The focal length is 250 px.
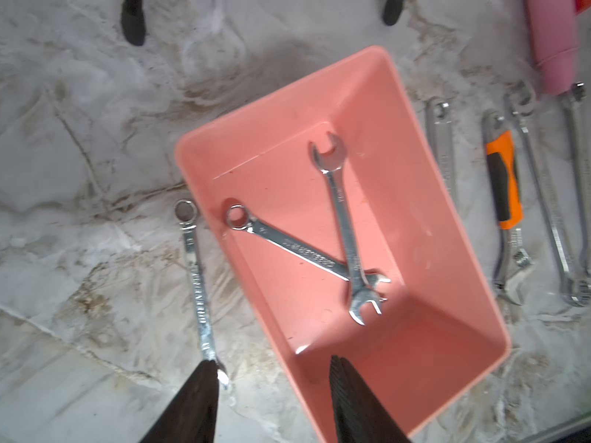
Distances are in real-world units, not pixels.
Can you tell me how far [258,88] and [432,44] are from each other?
0.651ft

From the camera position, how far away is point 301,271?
0.235 m

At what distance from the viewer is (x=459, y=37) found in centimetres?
29.6

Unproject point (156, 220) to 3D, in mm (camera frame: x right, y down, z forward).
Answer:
(-121, 0, 206)

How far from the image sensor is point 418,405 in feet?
0.636

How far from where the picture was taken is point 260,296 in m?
0.218

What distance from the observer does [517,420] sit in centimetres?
30.4

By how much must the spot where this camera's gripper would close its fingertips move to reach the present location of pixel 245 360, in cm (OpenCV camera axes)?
(-3.9, 6.6, 12.9)

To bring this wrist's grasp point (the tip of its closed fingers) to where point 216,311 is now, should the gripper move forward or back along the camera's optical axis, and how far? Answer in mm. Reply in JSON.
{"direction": "forward", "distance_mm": 124}

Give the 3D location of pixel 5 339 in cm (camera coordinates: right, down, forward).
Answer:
(-22.7, 8.6, 17.2)

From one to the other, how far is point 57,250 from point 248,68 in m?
0.218

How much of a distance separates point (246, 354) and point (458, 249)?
0.192 m

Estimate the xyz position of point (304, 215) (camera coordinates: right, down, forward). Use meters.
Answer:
(0.007, -0.005, 0.239)

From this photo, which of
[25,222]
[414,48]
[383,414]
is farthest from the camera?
[414,48]

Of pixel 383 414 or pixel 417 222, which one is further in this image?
pixel 417 222

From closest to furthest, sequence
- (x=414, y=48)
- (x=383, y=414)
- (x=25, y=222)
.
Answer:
1. (x=383, y=414)
2. (x=25, y=222)
3. (x=414, y=48)

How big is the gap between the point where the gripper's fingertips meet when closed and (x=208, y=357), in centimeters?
15.2

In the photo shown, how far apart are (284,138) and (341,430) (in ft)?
0.668

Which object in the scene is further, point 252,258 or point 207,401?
point 252,258

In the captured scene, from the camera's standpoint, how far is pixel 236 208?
221 millimetres

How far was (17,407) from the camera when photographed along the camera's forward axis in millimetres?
173

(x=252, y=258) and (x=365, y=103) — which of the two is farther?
(x=252, y=258)

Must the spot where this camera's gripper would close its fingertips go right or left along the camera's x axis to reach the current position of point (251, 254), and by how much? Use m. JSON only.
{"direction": "left", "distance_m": 0.033}

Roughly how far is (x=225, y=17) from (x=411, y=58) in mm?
192

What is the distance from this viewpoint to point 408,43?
278 millimetres

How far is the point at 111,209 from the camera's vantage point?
0.196 m

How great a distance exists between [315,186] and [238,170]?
2.91 inches
